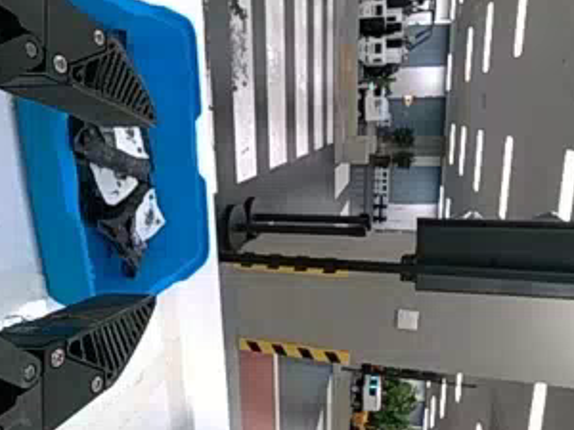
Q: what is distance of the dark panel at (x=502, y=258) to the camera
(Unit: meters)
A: 1.69 meters
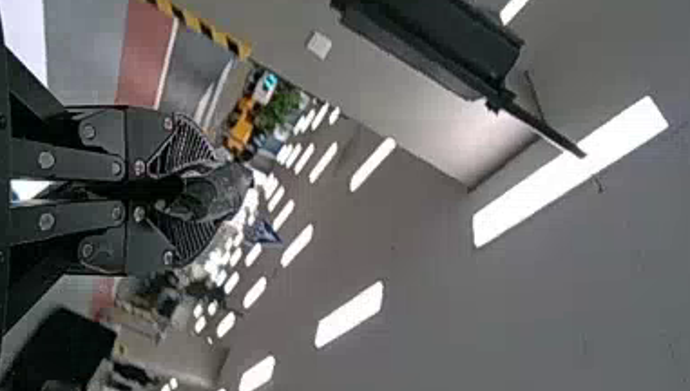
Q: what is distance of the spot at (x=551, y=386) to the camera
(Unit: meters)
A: 1.66 meters
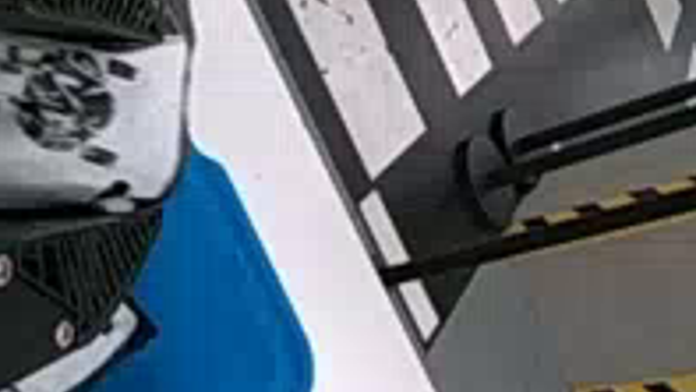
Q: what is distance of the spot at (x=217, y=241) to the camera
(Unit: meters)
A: 0.35 meters
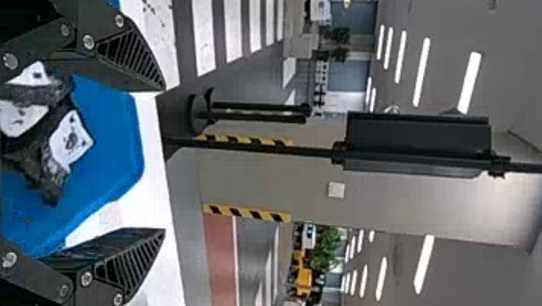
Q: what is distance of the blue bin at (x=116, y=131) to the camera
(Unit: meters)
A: 0.44 meters
